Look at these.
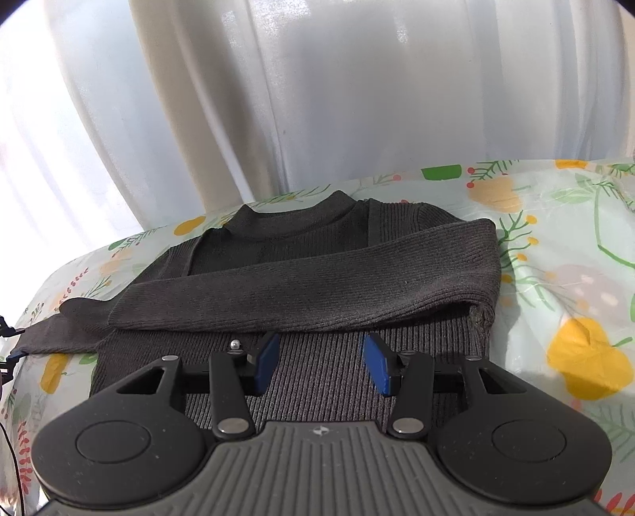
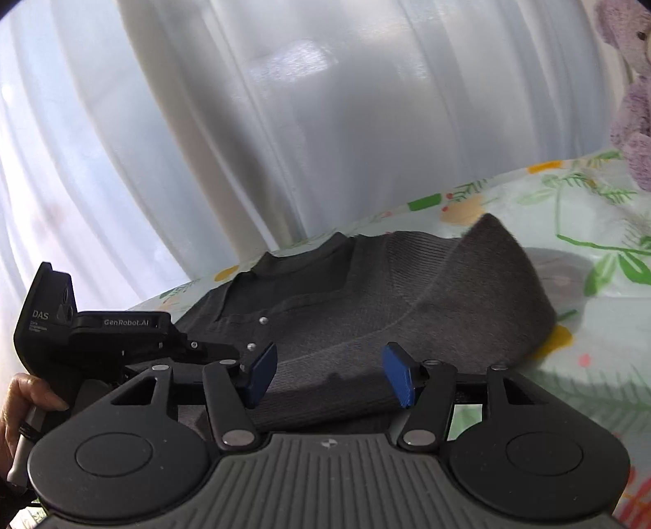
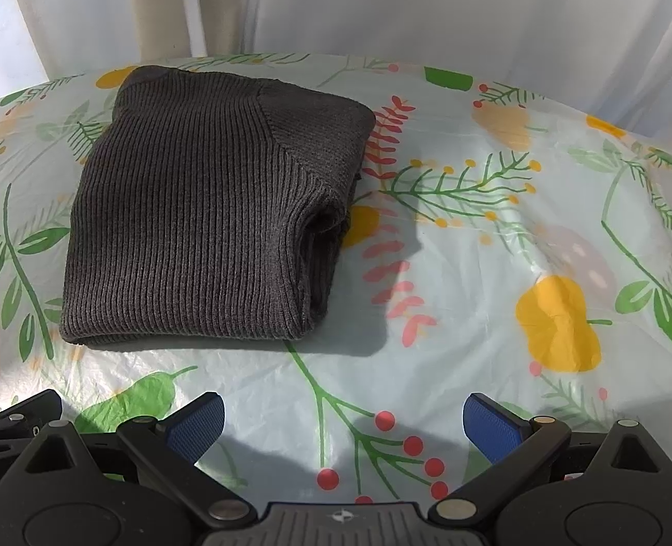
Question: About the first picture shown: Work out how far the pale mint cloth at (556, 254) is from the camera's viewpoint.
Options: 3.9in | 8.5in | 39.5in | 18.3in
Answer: 8.5in

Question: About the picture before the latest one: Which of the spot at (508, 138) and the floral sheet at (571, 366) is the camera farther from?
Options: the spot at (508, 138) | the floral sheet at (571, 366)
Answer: the spot at (508, 138)

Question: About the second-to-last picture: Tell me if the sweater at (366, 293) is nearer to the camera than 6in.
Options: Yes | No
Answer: No

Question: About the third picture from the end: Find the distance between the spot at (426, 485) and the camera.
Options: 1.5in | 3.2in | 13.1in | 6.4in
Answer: 1.5in

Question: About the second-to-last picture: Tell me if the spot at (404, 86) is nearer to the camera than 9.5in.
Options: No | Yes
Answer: No

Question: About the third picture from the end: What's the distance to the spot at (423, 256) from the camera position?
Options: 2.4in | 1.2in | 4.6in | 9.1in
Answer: 9.1in

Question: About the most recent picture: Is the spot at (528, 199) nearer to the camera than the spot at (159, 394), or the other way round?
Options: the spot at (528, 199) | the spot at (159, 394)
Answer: the spot at (159, 394)

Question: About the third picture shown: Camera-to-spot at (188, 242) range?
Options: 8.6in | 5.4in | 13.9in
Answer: 8.6in

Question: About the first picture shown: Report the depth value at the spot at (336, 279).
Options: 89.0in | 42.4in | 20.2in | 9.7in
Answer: 9.7in

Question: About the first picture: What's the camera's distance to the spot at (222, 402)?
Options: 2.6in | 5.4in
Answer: 2.6in

